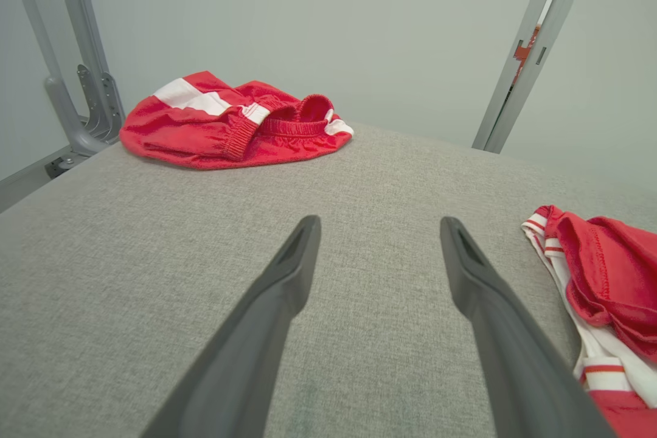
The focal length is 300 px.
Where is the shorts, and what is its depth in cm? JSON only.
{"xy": [238, 128], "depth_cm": 28.2}
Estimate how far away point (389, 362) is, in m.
0.17
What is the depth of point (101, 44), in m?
0.71
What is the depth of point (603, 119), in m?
0.67
